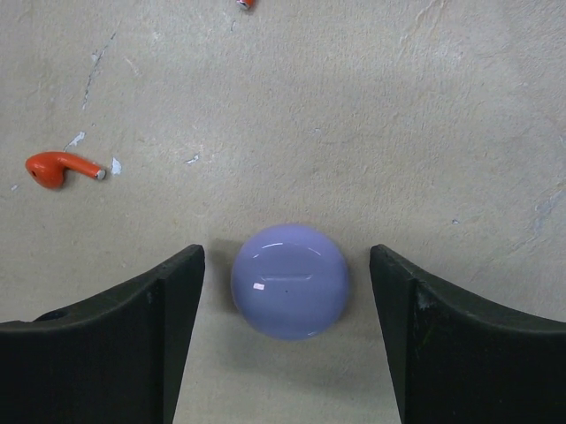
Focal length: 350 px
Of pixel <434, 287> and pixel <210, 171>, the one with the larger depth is pixel <210, 171>.
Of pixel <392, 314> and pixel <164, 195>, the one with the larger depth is pixel <164, 195>.
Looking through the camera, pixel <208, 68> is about 14.8 centimetres away.
